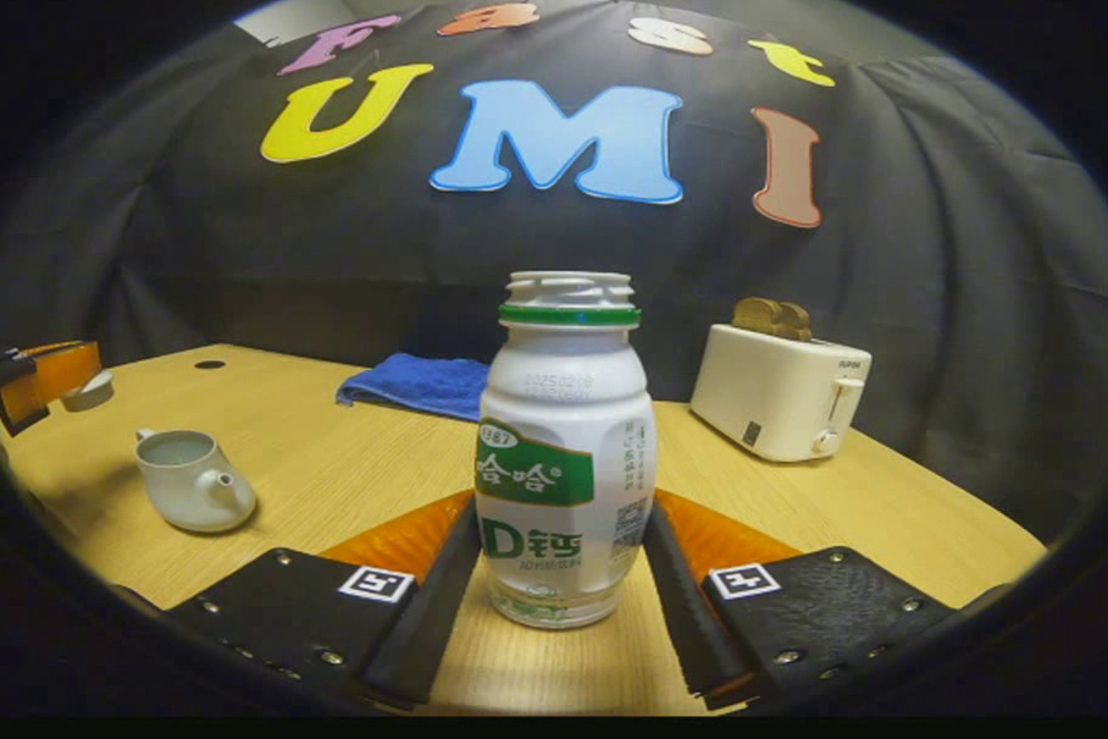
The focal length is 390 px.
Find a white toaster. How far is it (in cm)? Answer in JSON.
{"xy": [780, 387], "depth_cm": 36.5}
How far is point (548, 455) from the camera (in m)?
0.098
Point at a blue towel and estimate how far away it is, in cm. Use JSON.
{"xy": [427, 384], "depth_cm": 46.7}
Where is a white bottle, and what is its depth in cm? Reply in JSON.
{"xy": [569, 430], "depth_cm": 9.7}
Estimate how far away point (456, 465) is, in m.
0.317
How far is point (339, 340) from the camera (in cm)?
58.6
